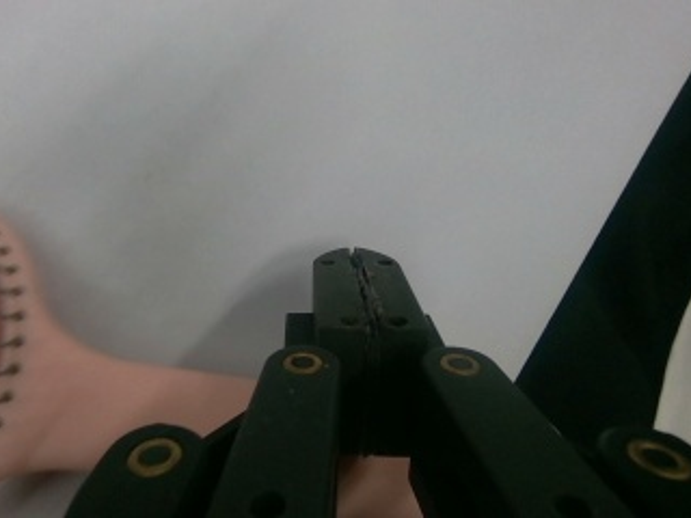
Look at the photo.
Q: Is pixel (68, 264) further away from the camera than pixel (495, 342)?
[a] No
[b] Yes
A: [a] No
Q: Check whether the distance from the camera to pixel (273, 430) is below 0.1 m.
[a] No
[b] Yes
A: [b] Yes
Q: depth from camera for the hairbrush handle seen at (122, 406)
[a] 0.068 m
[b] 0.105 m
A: [b] 0.105 m
